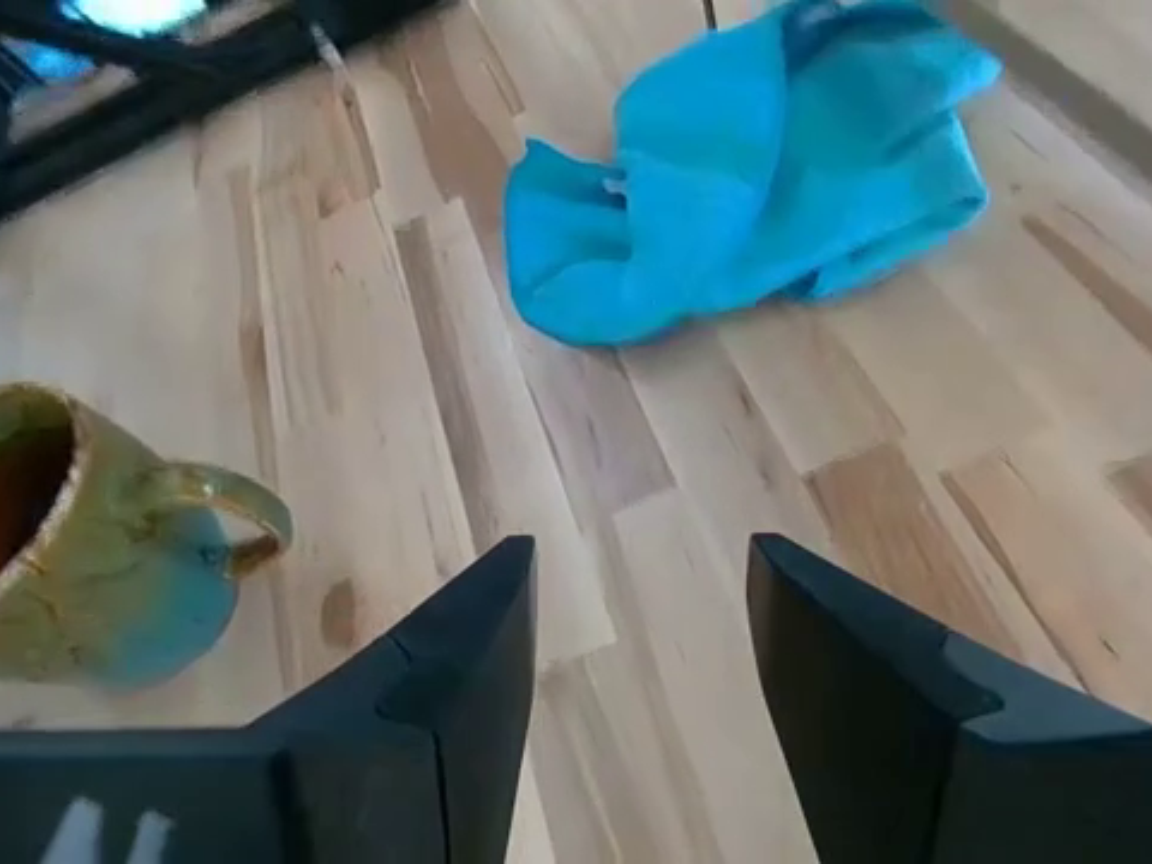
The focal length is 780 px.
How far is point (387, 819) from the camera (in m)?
0.048
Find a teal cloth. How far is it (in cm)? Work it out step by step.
Pixel: (790, 178)
Opposite edges: (507, 220), (957, 117)
Size in pixels = sqrt((957 - 507)**2 + (220 - 117)**2) = 462 px
True size ~ 20.7 cm
Depth = focal length * true size / size in pixels = 780 * 20.7 / 462 = 34.9 cm
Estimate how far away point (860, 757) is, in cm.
7.3
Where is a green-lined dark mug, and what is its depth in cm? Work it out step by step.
Pixel: (39, 565)
Opposite edges: (0, 676), (116, 428)
Size in pixels = sqrt((116 - 0)**2 + (676 - 428)**2) = 274 px
True size ~ 9.3 cm
Depth = focal length * true size / size in pixels = 780 * 9.3 / 274 = 26.5 cm
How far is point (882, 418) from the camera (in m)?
0.308
